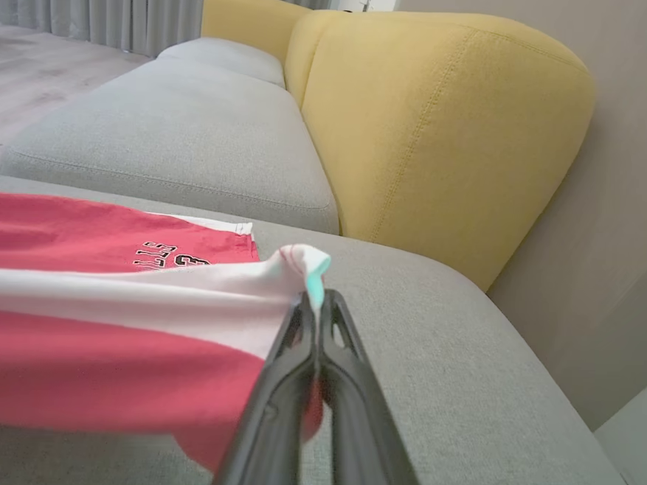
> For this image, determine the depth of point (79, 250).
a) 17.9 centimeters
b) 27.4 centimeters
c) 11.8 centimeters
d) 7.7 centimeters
b
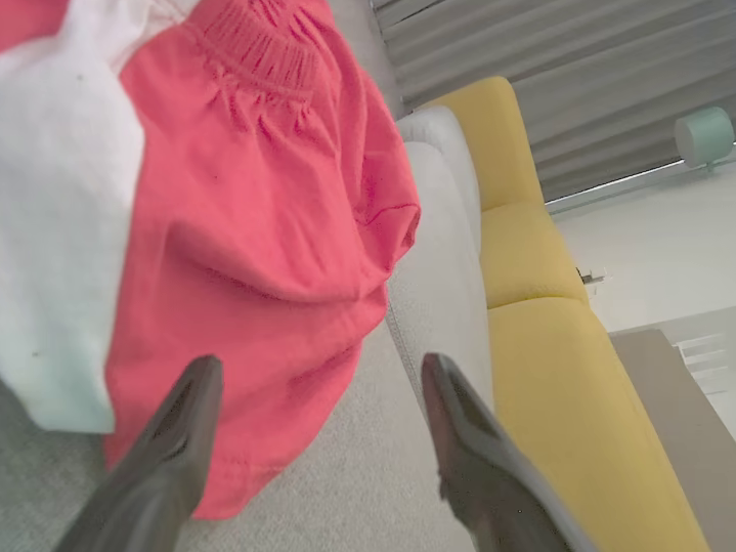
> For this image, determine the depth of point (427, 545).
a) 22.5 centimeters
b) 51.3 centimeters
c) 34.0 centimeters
c
